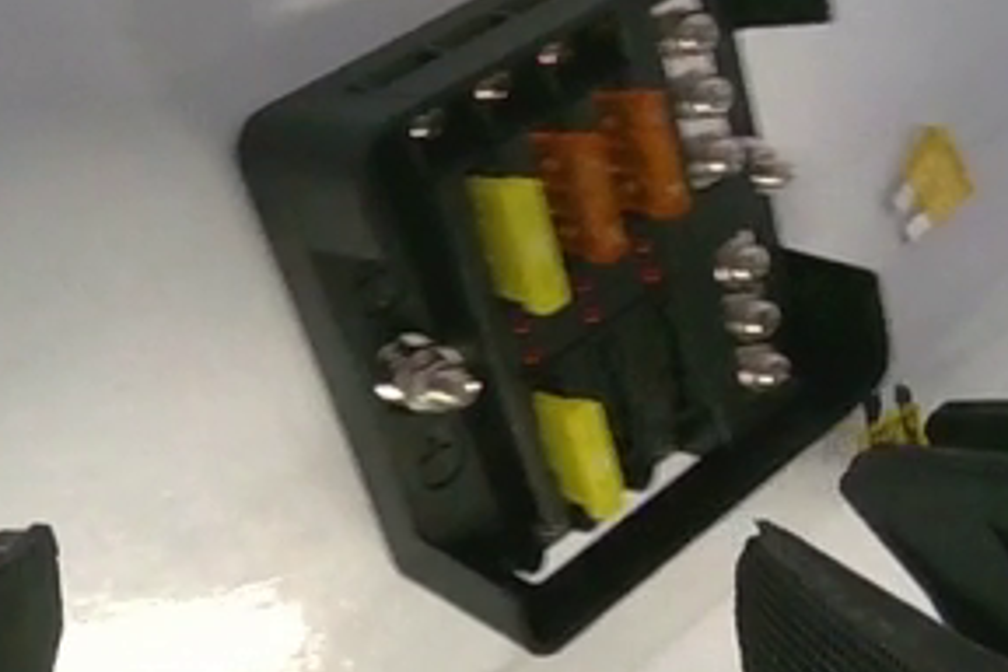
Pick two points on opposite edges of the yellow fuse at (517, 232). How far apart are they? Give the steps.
True size ≈ 1.9 cm
Endpoints: (504, 179), (538, 314)
Apparent size = √((538 − 504)² + (314 − 179)²) = 139 px
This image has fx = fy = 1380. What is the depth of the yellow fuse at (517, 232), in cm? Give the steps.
Distance from the camera = focal length × true size ÷ apparent size = 1380 × 1.9 ÷ 139 = 18.9 cm
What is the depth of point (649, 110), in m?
0.191
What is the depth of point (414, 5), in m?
0.204
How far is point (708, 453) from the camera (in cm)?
22.7
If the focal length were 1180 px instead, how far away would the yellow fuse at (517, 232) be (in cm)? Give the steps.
Distance from the camera = focal length × true size ÷ apparent size = 1180 × 1.9 ÷ 139 = 16.1 cm
